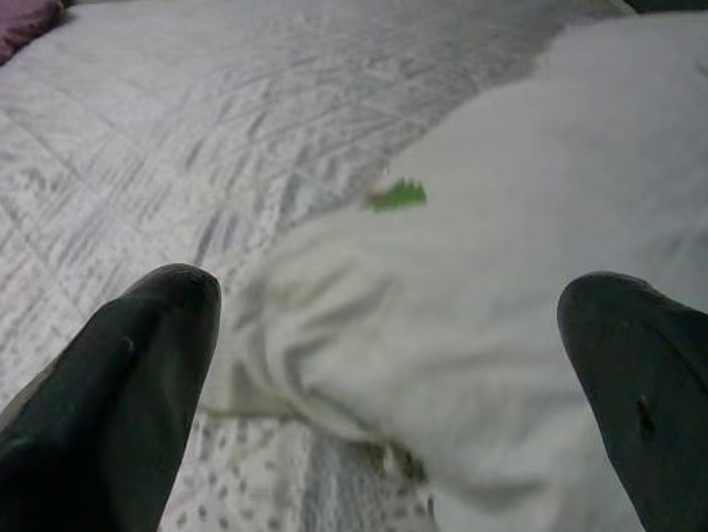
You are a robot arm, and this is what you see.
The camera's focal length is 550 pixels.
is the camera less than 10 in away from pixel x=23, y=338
No
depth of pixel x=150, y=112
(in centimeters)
84.7 cm
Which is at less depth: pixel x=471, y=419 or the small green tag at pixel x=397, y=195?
Pixel x=471, y=419
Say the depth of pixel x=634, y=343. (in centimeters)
7.8 cm
